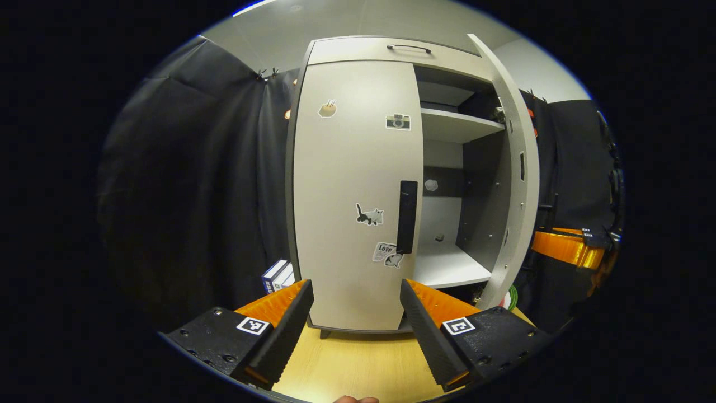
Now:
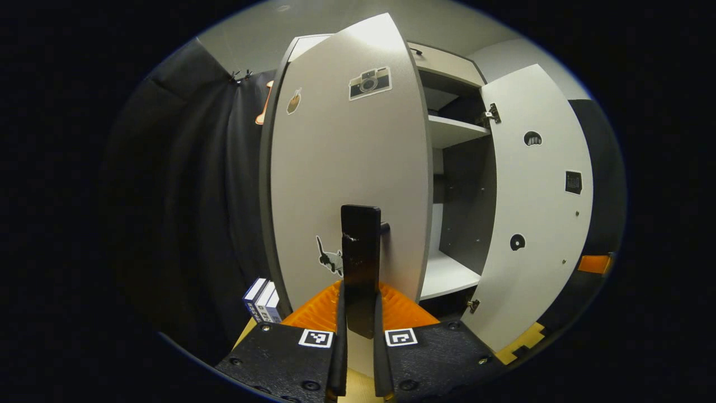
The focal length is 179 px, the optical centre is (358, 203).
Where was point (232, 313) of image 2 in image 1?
[248, 290]
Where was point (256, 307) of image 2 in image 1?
[273, 285]
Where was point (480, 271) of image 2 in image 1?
[491, 267]
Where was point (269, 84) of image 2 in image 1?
[295, 82]
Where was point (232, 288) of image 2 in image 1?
[253, 267]
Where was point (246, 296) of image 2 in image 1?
[265, 275]
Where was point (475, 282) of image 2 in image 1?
[485, 277]
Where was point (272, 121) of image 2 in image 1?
[296, 118]
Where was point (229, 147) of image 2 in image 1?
[260, 140]
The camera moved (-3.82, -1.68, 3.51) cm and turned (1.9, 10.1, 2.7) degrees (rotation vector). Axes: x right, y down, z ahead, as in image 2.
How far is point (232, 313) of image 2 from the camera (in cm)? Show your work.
Match in image 1: (248, 290)
Lens distortion: too large to triangulate
Depth ~ 50.3 cm
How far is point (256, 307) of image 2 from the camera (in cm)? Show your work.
Match in image 1: (273, 285)
Lens distortion: too large to triangulate
Depth ~ 37.7 cm
